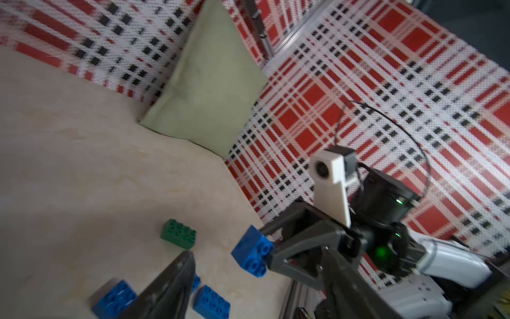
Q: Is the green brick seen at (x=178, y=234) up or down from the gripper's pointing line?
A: down
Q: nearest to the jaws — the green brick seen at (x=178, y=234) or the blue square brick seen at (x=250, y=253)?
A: blue square brick
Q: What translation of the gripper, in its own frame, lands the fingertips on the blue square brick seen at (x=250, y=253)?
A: left: 0.6 cm, down: 5.2 cm, forward: 4.2 cm
